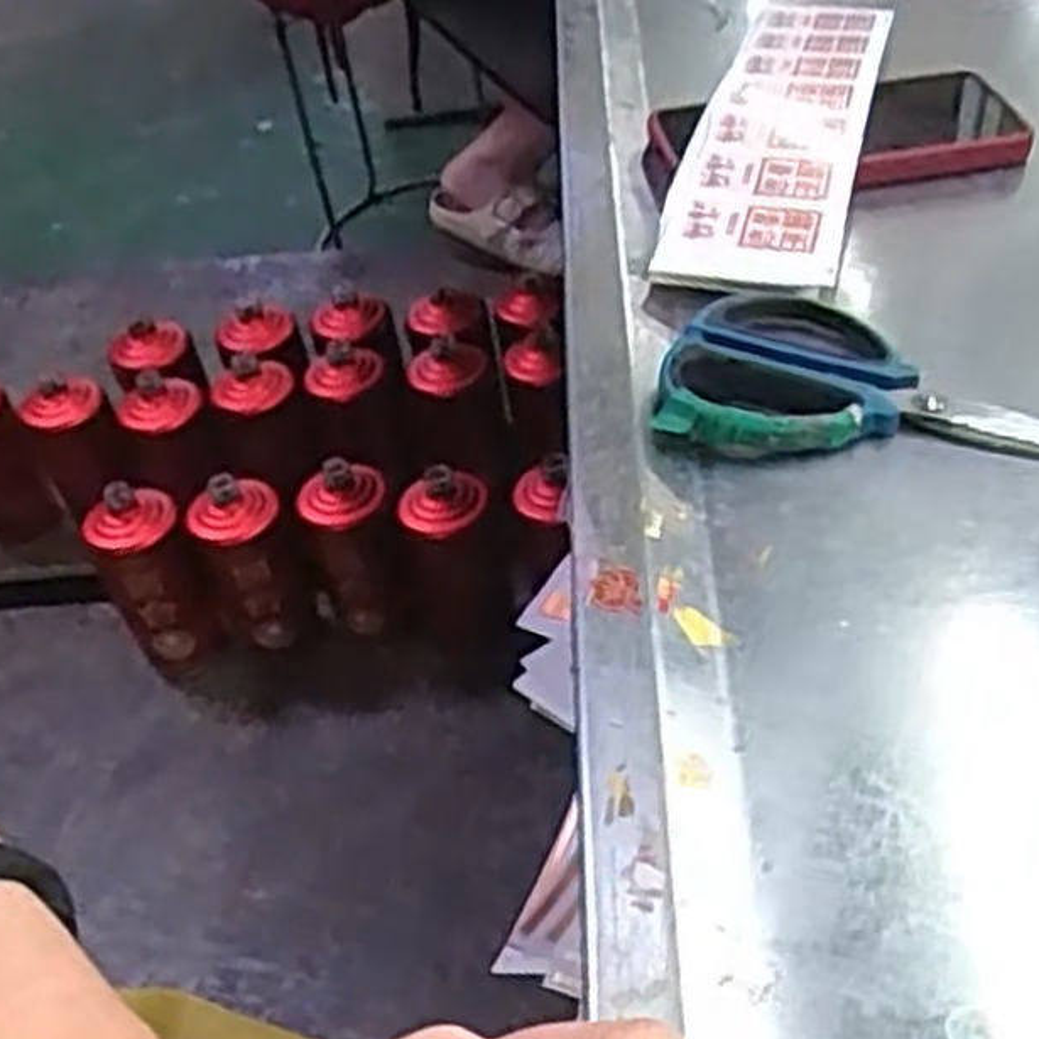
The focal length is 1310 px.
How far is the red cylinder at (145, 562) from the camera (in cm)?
114.9
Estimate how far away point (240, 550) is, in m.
1.110
